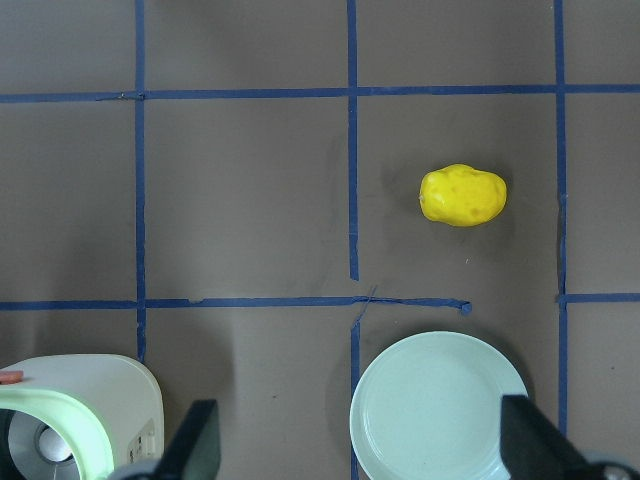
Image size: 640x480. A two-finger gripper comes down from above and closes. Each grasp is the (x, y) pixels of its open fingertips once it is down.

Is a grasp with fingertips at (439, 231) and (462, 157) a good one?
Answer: Yes

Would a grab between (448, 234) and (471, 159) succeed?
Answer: Yes

